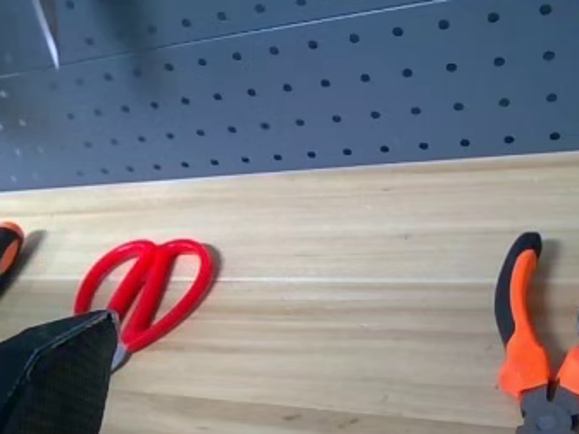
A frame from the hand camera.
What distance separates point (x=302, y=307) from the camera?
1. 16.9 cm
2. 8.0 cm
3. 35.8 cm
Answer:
3. 35.8 cm
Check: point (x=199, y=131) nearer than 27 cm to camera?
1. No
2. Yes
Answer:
1. No
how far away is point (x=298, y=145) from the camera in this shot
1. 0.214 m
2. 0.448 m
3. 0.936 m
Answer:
2. 0.448 m
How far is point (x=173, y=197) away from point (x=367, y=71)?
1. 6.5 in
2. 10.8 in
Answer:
1. 6.5 in
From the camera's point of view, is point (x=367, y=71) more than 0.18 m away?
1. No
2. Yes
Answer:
2. Yes
